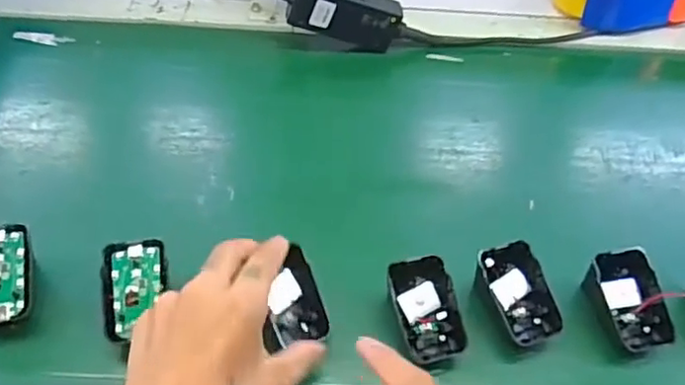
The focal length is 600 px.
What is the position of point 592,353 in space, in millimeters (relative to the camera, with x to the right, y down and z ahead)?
(180, 115, 446)

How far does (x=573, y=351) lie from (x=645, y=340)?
0.164 feet

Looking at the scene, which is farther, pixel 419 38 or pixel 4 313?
pixel 419 38

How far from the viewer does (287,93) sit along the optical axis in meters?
0.71

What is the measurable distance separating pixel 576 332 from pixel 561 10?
426 millimetres

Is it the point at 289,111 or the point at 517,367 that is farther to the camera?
the point at 289,111

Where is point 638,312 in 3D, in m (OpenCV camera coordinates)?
(0.212, 0.085, 0.444)

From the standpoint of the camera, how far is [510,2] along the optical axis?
72.8 centimetres

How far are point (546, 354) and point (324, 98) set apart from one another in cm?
38.9

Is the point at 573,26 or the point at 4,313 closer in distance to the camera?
the point at 4,313

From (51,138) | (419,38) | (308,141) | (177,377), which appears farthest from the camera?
(308,141)

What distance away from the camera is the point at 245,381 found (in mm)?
329

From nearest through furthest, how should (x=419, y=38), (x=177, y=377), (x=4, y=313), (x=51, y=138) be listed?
(x=177, y=377) → (x=4, y=313) → (x=51, y=138) → (x=419, y=38)

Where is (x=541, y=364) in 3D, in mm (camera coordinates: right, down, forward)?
(143, 123, 446)

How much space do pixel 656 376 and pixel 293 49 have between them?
477 millimetres

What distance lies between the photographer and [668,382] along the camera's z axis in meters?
0.44

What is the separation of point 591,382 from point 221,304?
27.7 cm

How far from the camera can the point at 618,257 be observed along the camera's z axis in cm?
44.7

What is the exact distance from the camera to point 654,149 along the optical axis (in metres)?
0.58

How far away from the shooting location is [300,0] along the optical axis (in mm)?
601

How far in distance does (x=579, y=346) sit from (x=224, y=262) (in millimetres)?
267

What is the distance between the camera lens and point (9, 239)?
1.403ft

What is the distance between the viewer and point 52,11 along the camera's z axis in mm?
672
